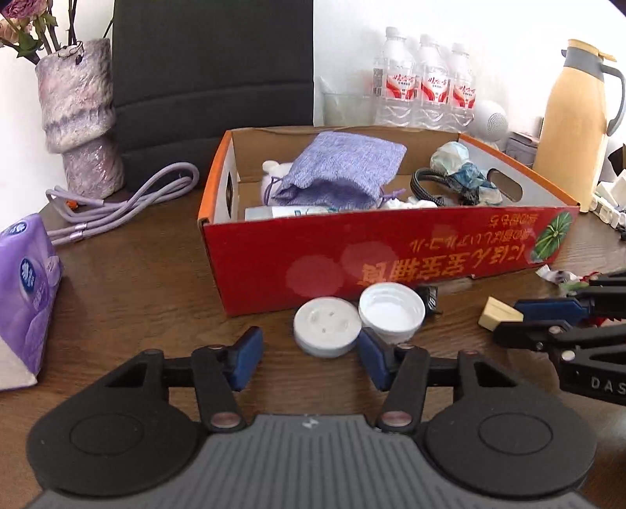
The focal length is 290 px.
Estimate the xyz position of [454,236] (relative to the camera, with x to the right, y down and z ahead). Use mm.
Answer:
(91, -16, 171)

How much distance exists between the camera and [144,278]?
0.679 feet

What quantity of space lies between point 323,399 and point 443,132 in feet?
1.229

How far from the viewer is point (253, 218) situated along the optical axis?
19.5 cm

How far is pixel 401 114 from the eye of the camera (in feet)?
1.278

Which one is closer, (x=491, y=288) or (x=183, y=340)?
(x=183, y=340)

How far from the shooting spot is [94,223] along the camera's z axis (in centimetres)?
26.6

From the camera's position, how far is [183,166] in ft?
0.973

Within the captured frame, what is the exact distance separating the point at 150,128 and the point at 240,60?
137mm

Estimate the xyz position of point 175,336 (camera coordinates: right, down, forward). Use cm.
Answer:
(-8.5, 4.6, 16.6)

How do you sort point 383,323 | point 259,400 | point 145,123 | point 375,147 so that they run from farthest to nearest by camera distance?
point 145,123
point 375,147
point 383,323
point 259,400

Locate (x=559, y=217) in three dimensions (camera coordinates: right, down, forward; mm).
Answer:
(216, -39, 184)

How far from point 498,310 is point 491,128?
1.329ft

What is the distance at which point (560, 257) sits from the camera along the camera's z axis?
238 millimetres

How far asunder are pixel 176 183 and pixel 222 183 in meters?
0.142

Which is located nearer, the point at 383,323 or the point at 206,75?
the point at 383,323

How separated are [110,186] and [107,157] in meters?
0.043

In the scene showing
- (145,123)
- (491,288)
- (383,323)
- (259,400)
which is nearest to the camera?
(259,400)

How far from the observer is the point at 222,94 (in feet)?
0.951

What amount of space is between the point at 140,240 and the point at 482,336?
301 millimetres

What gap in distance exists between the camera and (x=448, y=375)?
0.295 feet

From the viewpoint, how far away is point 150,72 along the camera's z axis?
0.253 m

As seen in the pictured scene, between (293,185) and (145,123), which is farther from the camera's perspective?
(145,123)
